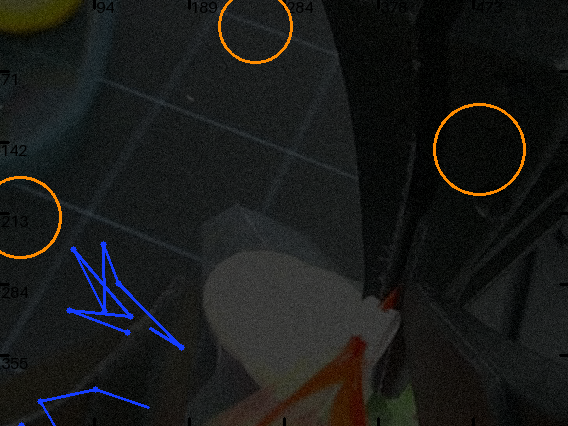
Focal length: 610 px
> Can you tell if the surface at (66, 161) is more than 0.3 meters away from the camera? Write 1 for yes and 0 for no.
1
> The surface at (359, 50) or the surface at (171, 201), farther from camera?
surface at (171, 201)
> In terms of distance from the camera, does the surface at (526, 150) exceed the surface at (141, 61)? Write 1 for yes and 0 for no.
0
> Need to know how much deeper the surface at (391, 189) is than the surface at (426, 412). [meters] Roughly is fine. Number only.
0.02
